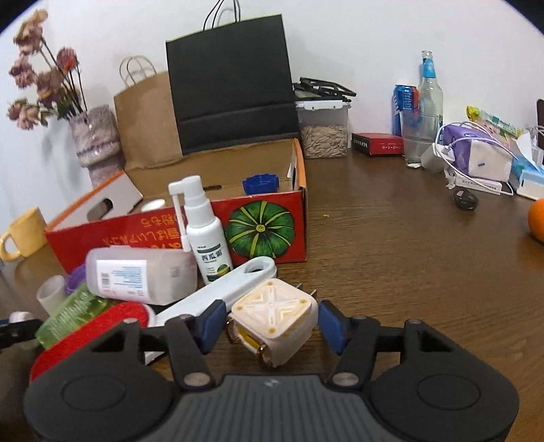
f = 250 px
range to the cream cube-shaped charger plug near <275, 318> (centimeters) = 12.2
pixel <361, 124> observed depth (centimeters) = 54.8
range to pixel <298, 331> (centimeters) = 12.4
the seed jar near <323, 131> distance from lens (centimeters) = 47.5
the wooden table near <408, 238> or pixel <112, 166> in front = wooden table near <408, 238>
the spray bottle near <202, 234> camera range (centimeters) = 18.4
